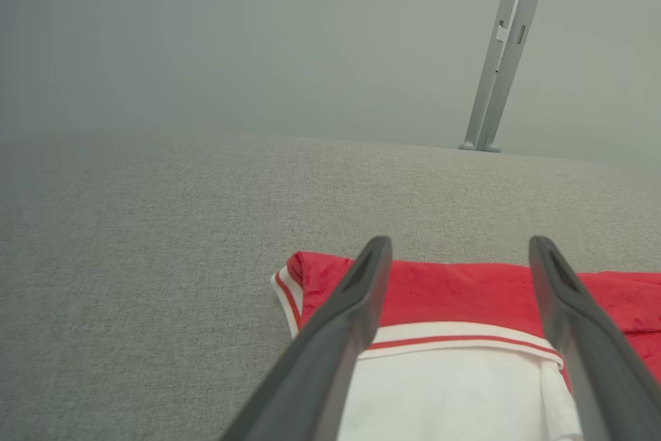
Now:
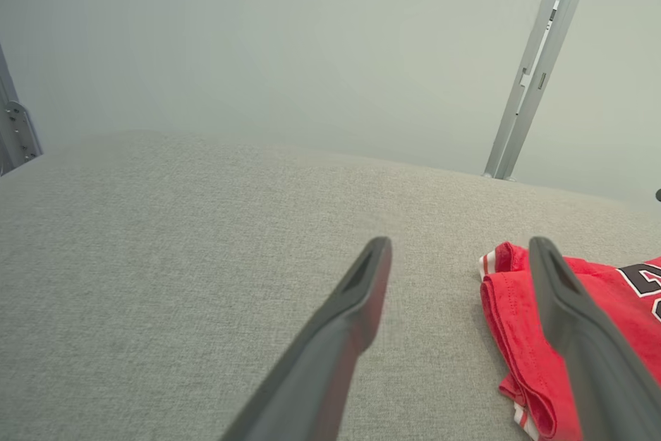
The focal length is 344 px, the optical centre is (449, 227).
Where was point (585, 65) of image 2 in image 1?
[567, 13]
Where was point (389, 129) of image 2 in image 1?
[356, 101]
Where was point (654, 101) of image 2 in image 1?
[641, 50]
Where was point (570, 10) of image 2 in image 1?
out of view
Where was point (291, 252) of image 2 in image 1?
[246, 277]
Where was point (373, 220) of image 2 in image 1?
[343, 223]
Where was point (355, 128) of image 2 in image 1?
[317, 102]
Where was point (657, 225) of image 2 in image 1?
[656, 190]
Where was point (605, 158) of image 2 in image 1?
[591, 116]
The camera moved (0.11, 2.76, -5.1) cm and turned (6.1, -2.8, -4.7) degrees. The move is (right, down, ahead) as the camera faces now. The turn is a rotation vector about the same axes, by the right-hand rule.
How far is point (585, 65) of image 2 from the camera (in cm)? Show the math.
Same point in image 1: (567, 13)
Lens distortion: small
Without the rotation = (567, 13) rotated by (-6.1, 2.8, 4.7) degrees = (594, 68)
Shift in x = 594 − 585 = 9 px, too small to triangulate
Depth ≈ 76.6 cm
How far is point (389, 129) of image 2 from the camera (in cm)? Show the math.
Same point in image 1: (356, 101)
Lens distortion: small
Without the rotation = (356, 101) rotated by (-6.1, 2.8, 4.7) degrees = (385, 136)
Shift in y = 136 − 129 = 7 px, too small to triangulate
Depth ≈ 77.7 cm
